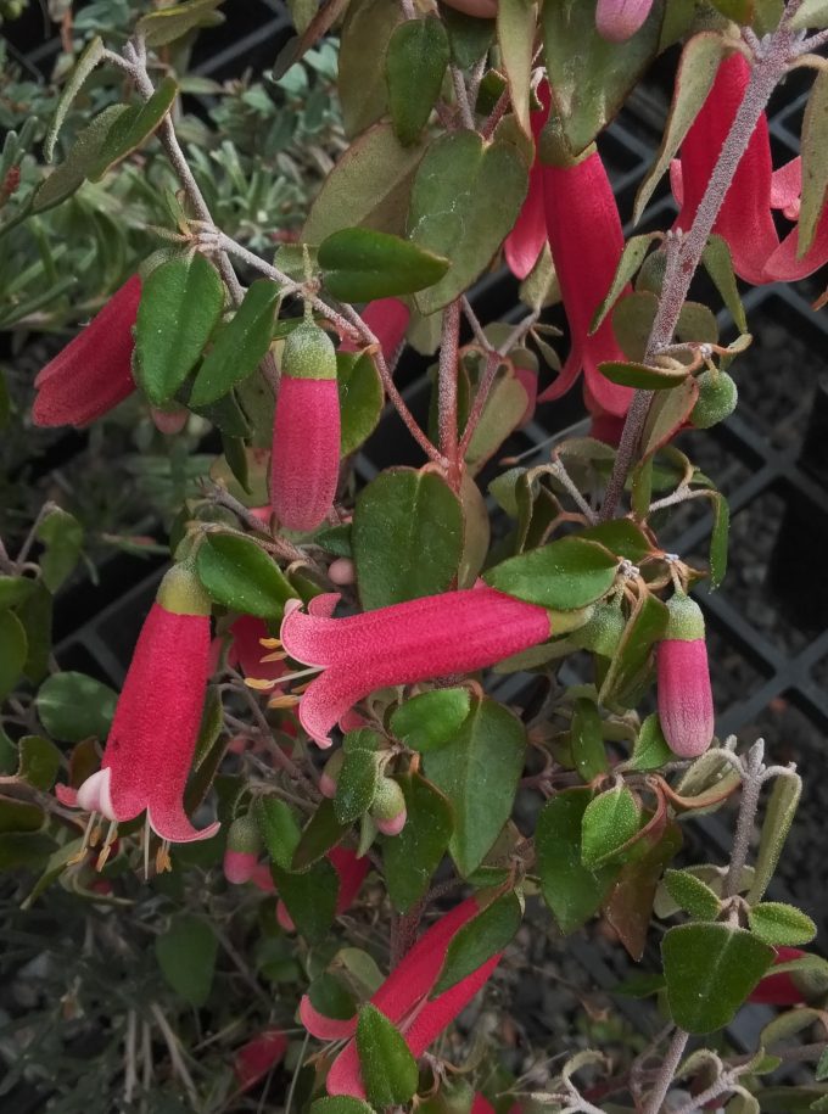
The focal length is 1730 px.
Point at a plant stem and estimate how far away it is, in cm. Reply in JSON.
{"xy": [699, 240], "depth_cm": 19.4}
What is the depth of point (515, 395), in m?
0.262
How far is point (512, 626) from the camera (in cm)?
20.0
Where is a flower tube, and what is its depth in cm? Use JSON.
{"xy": [402, 644], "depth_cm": 20.1}
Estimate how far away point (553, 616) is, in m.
0.201
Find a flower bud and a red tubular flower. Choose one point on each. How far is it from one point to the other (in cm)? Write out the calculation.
Flower bud: at (305, 430), depth ~ 19.6 cm
Red tubular flower: at (158, 716), depth ~ 21.3 cm
Difference across the image ~ 3.9 cm
Depth difference = 21.3 - 19.6 = 1.7 cm
Distance = sqrt(difference across the image**2 + depth difference**2) = sqrt(3.9**2 + 1.7**2) = 4.3 cm
